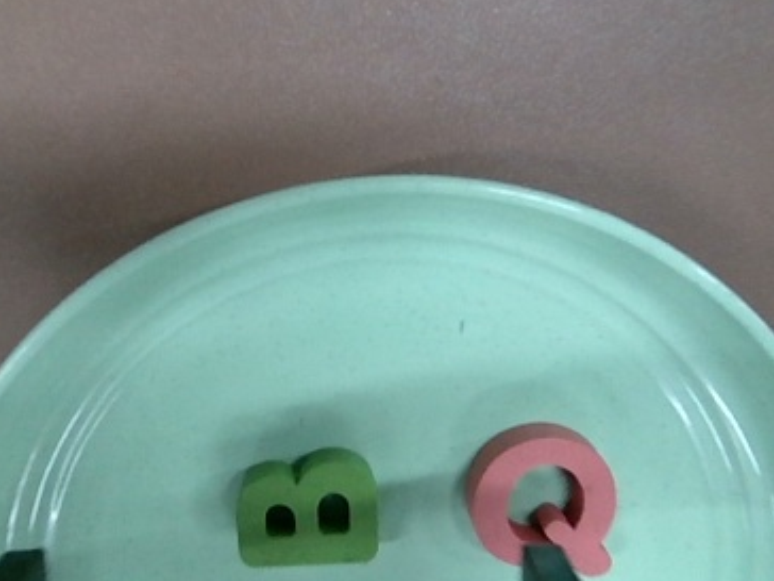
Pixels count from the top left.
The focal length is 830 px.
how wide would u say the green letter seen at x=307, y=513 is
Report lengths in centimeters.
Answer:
3.0 cm
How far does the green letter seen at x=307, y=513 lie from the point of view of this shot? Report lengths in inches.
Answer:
7.0 in
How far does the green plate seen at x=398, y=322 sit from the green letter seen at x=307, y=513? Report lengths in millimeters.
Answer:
46 mm
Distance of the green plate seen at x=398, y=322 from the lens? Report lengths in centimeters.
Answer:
17.7 cm
